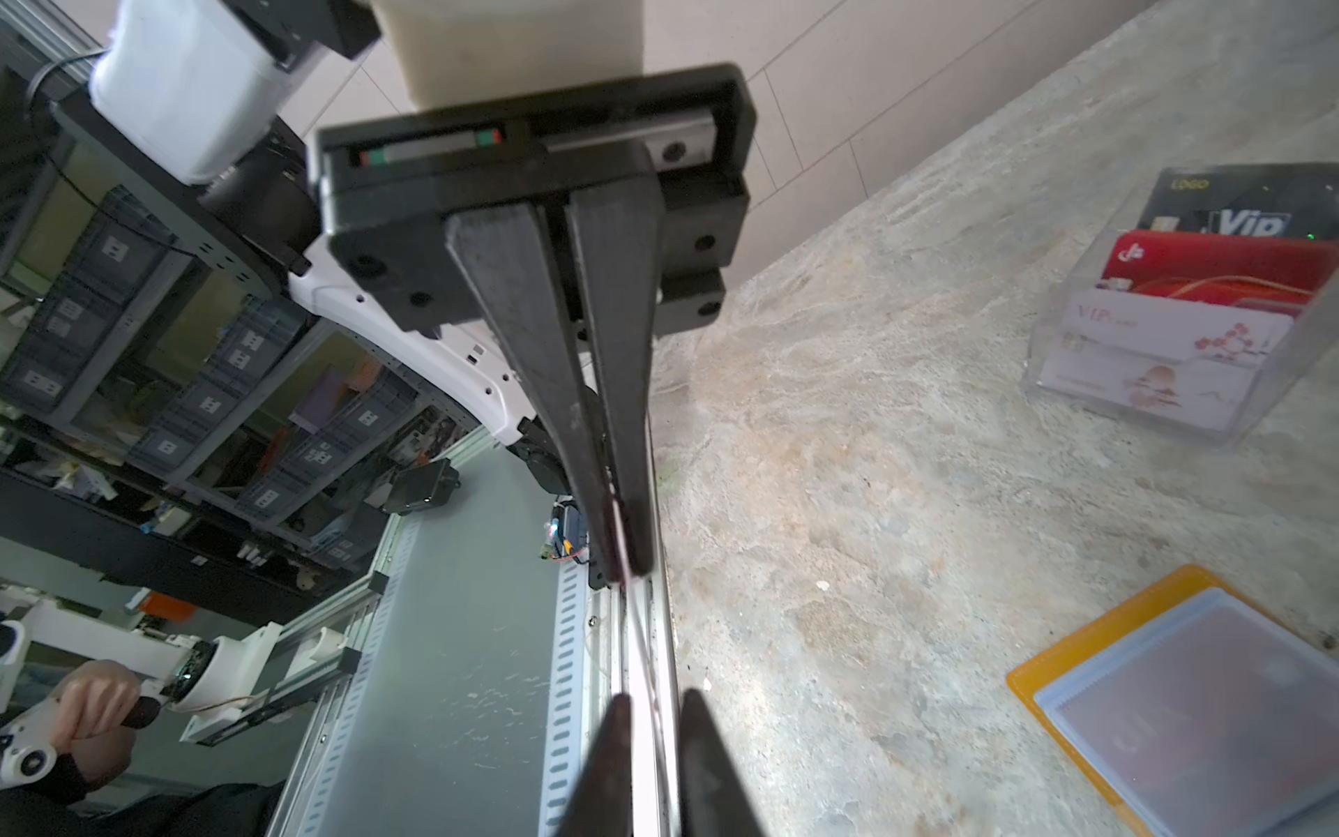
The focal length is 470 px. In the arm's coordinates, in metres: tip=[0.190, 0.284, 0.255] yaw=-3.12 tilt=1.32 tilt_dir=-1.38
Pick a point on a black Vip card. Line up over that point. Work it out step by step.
Black Vip card: pixel (1197, 204)
Where the gripper would land: below the picture
Error right in the picture ≈ 0.277 m
Error up in the picture ≈ 0.256 m
Picture right, in the arm's axes = (cos(yaw), sin(yaw)) = (cos(-3.12), sin(-3.12)) = (-1.000, -0.022)
Picture up, in the arm's axes = (-sin(yaw), cos(yaw)) = (0.022, -1.000)
Move = error right · picture right + error up · picture up = 0.277 · (-1.000, -0.022) + 0.256 · (0.022, -1.000) = (-0.271, -0.262) m
Target = tip + move = (0.190, 0.284) + (-0.271, -0.262) = (-0.081, 0.022) m
Length of the move = √((-0.271)² + (-0.262)²) = 0.377 m
Lined up before moving (within 0.02 m)? 0.377 ≥ 0.02, so no
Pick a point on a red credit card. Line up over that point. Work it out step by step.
Red credit card: pixel (1197, 277)
Where the gripper would land: below the picture
Error right in the picture ≈ 0.256 m
Error up in the picture ≈ 0.221 m
Picture right, in the arm's axes = (cos(yaw), sin(yaw)) = (cos(-3.12), sin(-3.12)) = (-1.000, -0.022)
Picture up, in the arm's axes = (-sin(yaw), cos(yaw)) = (0.022, -1.000)
Move = error right · picture right + error up · picture up = 0.256 · (-1.000, -0.022) + 0.221 · (0.022, -1.000) = (-0.251, -0.227) m
Target = tip + move = (0.190, 0.284) + (-0.251, -0.227) = (-0.061, 0.057) m
Length of the move = √((-0.251)² + (-0.227)²) = 0.338 m
Lined up before moving (within 0.02 m)? 0.338 ≥ 0.02, so no
